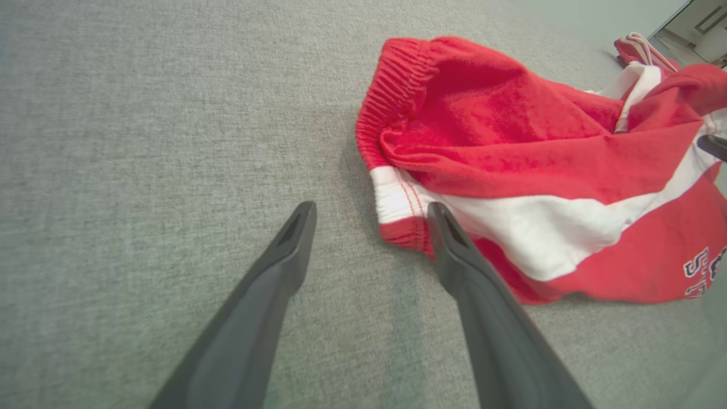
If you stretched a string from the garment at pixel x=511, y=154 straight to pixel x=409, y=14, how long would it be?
They're about 162 mm apart.
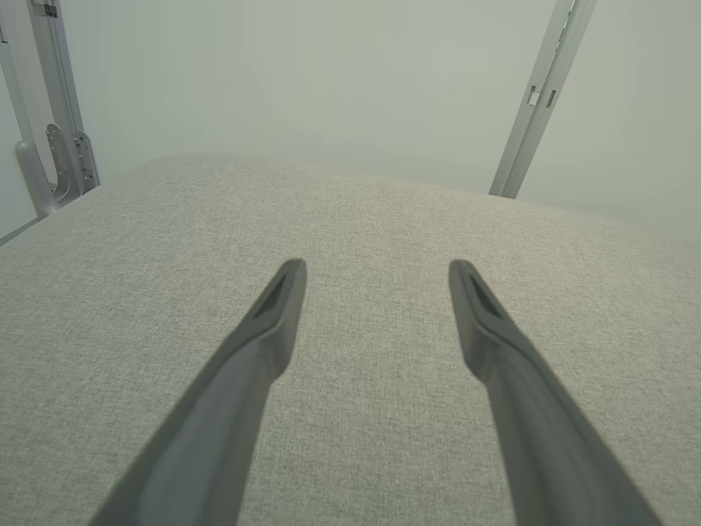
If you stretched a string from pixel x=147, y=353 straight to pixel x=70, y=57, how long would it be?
They're about 746 mm apart.
